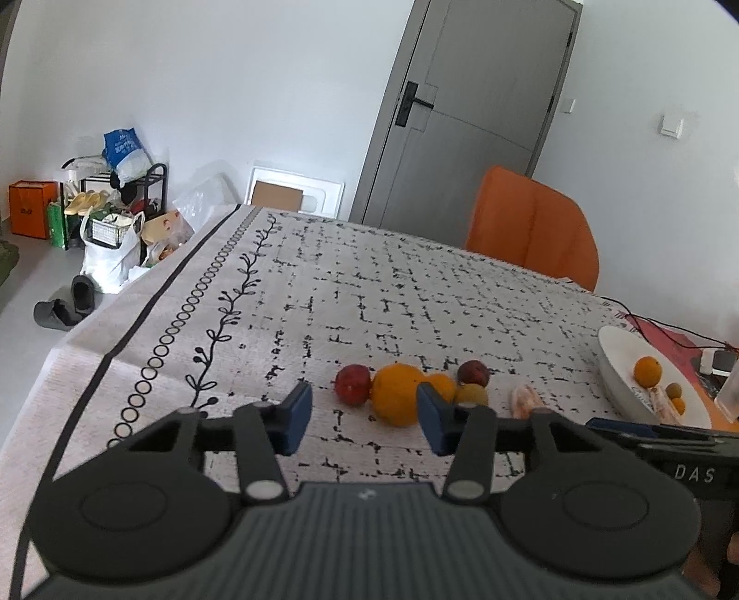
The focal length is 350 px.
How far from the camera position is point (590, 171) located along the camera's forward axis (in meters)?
1.20

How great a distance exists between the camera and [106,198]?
4.405 ft

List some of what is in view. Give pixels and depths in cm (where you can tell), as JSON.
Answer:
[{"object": "red plum", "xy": [353, 384], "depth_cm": 20.3}, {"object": "red cable", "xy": [665, 325]}]

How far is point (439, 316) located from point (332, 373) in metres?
0.15

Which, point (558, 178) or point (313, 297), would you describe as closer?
point (313, 297)

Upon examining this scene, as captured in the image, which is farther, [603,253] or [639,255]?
[603,253]

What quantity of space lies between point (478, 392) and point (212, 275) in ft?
0.80

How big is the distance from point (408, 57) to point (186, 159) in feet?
4.00

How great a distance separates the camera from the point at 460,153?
1.58 meters

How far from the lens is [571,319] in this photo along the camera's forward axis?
433mm

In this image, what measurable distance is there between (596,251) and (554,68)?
129.4cm

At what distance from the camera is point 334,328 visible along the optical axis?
270 millimetres

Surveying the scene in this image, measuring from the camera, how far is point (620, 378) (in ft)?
0.85

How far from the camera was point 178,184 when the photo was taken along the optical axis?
1544 millimetres

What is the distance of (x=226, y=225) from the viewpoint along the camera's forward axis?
391 millimetres

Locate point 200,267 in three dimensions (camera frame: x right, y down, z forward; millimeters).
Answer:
(-155, -38, 294)

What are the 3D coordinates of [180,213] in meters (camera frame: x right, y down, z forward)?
(-0.916, -0.468, 1.472)
